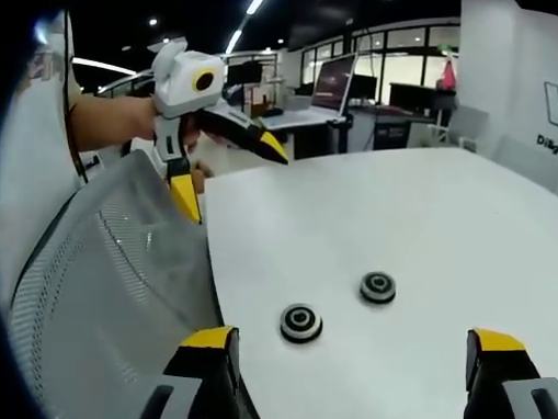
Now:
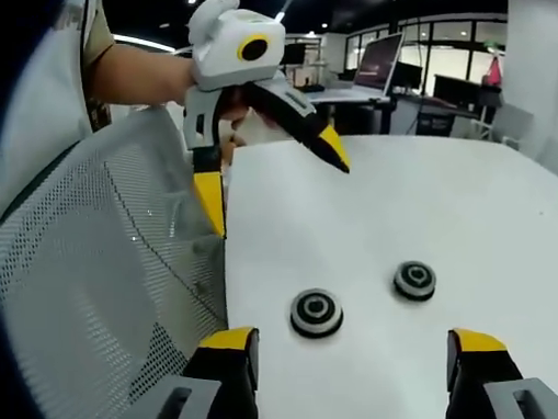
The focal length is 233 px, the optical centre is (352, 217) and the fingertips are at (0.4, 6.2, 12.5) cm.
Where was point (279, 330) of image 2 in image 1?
[271, 339]
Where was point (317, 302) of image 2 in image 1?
[300, 314]
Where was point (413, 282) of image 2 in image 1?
[376, 289]
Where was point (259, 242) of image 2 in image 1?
[241, 267]
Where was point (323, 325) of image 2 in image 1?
[307, 331]
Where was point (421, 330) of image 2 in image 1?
[388, 330]
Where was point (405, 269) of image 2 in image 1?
[368, 279]
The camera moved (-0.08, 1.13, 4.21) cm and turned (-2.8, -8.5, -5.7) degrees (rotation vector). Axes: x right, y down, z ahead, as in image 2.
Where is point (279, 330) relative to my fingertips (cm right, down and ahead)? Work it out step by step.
Same point in image 1: (271, 339)
Lens distortion: too large to triangulate
Estimated depth ≈ 17.4 cm
Right of the camera ≈ -6.2 cm
Down from the camera ≈ 9.6 cm
From the fingertips = (right, down, depth) − fingertips = (-6.2, 9.6, 17.4) − (0.4, 6.2, 12.5) = (-6.6, 3.4, 4.9) cm
Between the fingers? no
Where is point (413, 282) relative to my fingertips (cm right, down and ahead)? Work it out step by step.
Same point in image 1: (376, 289)
Lens distortion: small
Without the rotation = (376, 289) rotated by (2.8, 8.5, 5.7) degrees = (404, 282)
Disparity in x = 404 − 413 = -9 px, too small to triangulate
Estimated depth ≈ 20.8 cm
Right of the camera ≈ 5.8 cm
Down from the camera ≈ 6.1 cm
From the fingertips = (right, down, depth) − fingertips = (5.8, 6.1, 20.8) − (0.4, 6.2, 12.5) = (5.4, -0.1, 8.3) cm
Between the fingers? no
